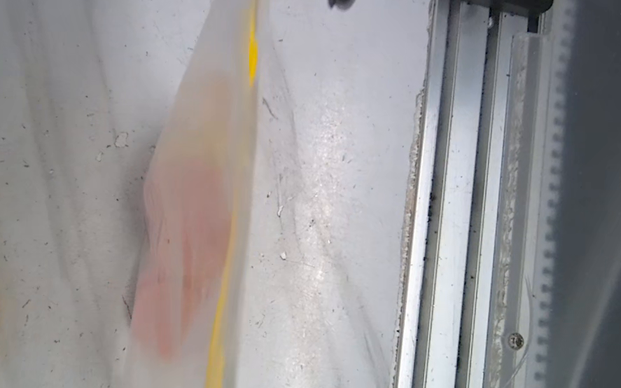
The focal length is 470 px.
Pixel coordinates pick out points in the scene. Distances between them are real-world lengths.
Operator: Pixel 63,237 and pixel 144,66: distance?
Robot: Approximately 10.2 cm.
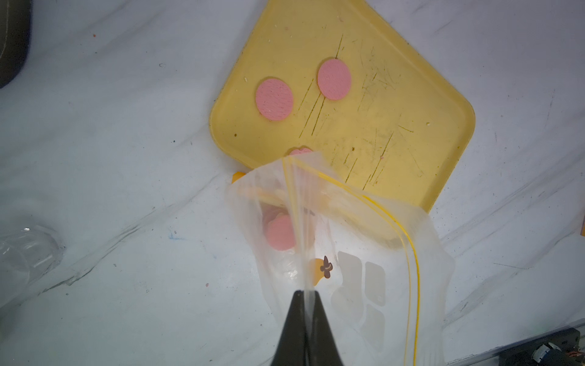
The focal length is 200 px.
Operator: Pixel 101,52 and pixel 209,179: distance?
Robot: Approximately 14.6 cm.
